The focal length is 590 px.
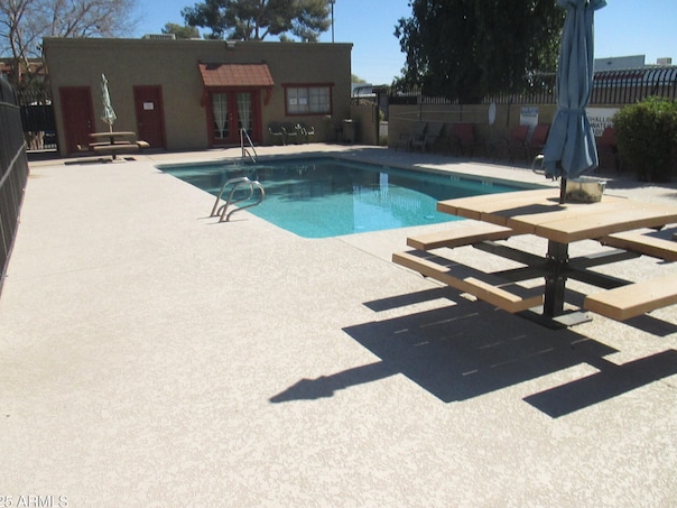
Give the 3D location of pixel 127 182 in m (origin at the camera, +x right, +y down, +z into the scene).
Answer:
(-4.56, -1.55, 12.79)

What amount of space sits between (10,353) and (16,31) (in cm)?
3174

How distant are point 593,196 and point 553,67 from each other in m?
14.0

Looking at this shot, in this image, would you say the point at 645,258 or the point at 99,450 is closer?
the point at 99,450

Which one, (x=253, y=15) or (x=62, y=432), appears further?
(x=253, y=15)

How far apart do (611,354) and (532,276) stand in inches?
29.2

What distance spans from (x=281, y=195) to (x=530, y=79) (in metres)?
8.39

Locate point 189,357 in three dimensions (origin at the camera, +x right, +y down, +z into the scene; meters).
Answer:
(-0.95, 0.66, 3.78)

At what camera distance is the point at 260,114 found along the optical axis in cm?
2230

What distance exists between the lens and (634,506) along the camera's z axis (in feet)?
7.59

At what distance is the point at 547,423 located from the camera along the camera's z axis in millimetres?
2906

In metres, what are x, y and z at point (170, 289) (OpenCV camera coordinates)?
(-1.44, 0.31, 5.11)

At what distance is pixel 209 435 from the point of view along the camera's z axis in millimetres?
2890

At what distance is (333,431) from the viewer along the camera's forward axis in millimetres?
2892

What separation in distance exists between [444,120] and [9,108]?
1190 centimetres

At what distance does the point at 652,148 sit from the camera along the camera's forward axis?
10687 millimetres

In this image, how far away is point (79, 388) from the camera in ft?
11.2

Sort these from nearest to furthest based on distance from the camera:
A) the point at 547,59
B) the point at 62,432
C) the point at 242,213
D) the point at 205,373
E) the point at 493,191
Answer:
the point at 62,432 → the point at 205,373 → the point at 242,213 → the point at 493,191 → the point at 547,59

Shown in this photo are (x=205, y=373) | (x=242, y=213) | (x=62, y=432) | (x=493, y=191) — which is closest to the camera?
(x=62, y=432)

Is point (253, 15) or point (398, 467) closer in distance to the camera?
point (398, 467)

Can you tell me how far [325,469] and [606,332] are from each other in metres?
2.35

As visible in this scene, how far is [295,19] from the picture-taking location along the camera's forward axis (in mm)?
41191

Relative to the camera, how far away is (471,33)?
55.0ft
